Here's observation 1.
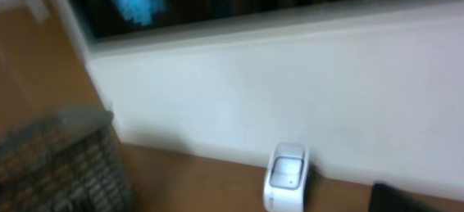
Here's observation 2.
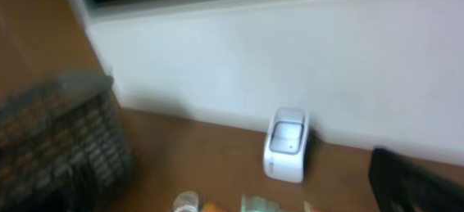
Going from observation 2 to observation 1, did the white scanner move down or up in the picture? down
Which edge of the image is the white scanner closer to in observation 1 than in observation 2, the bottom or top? bottom
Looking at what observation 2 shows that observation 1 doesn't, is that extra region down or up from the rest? down
